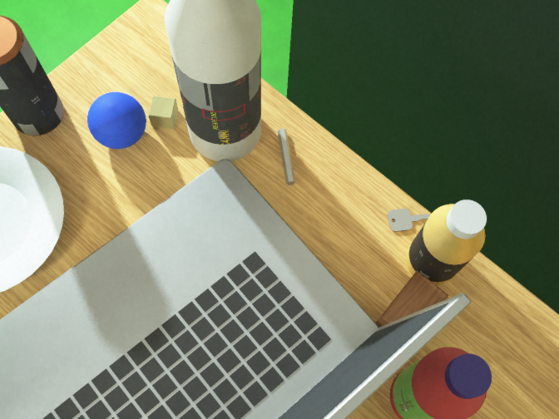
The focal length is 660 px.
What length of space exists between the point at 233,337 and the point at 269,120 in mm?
235

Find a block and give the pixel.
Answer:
[163, 112]

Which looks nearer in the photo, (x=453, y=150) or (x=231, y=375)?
(x=231, y=375)

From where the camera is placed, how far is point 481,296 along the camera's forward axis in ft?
2.096

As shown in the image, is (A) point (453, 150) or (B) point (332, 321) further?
(A) point (453, 150)

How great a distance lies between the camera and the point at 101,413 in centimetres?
58.0

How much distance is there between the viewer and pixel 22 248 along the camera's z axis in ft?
2.096

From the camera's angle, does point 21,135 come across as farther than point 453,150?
No

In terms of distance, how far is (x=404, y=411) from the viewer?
56.1 cm

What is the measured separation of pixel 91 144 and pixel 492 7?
1.637ft

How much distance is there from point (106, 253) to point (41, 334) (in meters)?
0.092

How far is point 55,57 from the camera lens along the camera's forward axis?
1.526 metres

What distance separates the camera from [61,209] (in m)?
0.643

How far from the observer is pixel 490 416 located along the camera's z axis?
598mm

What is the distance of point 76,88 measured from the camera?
2.329 feet

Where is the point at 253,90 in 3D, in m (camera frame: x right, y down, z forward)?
(-0.023, -0.105, 0.583)

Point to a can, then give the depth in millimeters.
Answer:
[12,73], 584 millimeters

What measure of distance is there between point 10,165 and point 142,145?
0.129 metres

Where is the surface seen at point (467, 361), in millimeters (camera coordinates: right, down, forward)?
(132, 107, 457)

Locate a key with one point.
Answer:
(403, 219)
